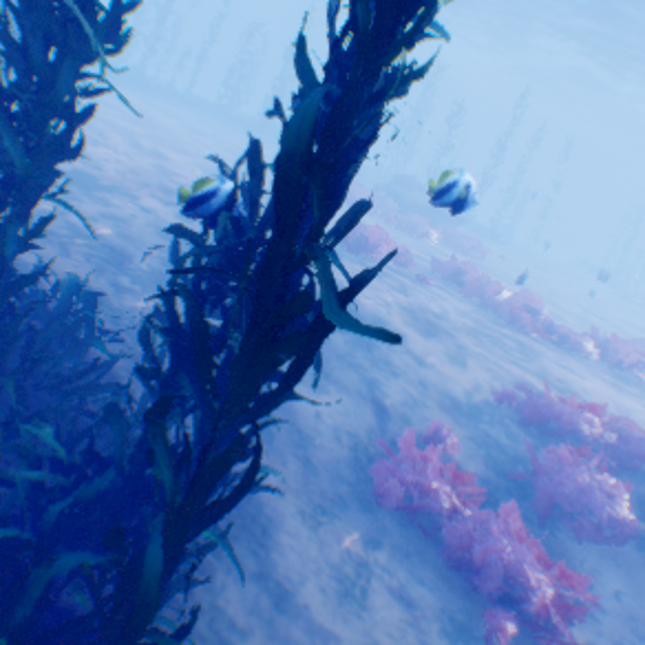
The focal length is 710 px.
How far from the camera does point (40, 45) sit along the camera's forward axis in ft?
17.2

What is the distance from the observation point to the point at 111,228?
1053 centimetres

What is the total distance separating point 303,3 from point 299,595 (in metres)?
78.2

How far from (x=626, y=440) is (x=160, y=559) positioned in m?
8.11

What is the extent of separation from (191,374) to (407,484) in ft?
13.3

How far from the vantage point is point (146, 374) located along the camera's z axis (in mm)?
4901

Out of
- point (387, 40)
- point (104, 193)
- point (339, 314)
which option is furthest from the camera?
point (104, 193)

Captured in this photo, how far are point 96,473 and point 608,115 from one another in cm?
6444

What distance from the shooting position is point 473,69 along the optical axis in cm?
6825

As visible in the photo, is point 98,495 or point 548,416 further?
point 548,416

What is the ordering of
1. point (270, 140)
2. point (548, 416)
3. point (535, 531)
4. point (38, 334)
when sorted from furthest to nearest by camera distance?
point (270, 140) → point (548, 416) → point (535, 531) → point (38, 334)

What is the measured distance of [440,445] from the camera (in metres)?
9.31

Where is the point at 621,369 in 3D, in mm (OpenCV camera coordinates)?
(6875, 1039, 15841)

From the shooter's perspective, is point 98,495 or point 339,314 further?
point 98,495

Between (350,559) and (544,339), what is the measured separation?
10.3 meters

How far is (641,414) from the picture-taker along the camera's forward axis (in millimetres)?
12879

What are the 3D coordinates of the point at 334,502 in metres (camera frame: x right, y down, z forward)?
(0.17, 1.91, 7.84)

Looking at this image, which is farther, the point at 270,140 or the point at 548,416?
the point at 270,140

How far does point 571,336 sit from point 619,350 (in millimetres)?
1629

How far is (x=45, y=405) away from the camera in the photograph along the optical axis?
21.5 ft

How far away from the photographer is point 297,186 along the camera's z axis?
3.51 metres

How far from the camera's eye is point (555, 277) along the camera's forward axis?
110ft

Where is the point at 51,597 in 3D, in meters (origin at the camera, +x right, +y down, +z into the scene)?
(-1.88, 1.91, 5.32)
